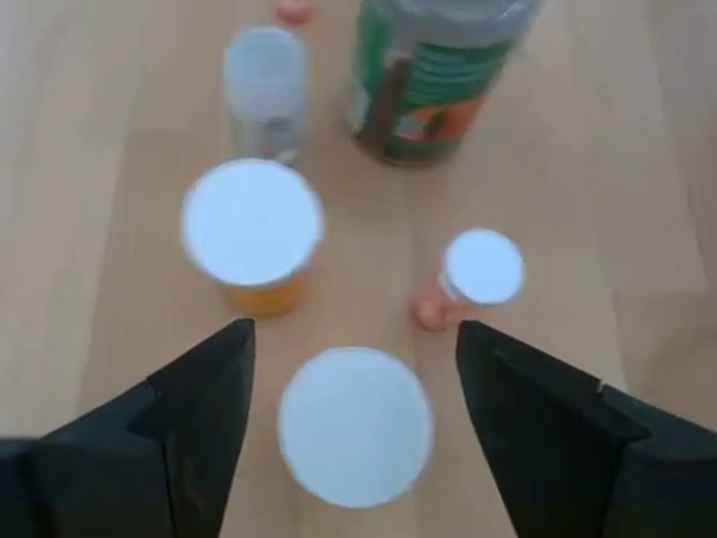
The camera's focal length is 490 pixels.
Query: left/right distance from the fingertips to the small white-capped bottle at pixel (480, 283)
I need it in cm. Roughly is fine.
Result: right: 4
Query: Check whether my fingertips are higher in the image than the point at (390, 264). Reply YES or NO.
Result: NO
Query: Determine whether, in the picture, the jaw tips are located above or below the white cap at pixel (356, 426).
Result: above
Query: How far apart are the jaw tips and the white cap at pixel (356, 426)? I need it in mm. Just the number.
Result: 39
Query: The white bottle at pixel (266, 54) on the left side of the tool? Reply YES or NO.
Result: YES
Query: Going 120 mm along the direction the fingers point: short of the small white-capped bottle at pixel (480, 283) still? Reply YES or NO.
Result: NO
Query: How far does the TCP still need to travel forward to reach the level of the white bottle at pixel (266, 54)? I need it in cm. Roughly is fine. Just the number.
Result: 11
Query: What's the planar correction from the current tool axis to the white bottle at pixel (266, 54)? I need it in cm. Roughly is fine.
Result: left: 3 and up: 7
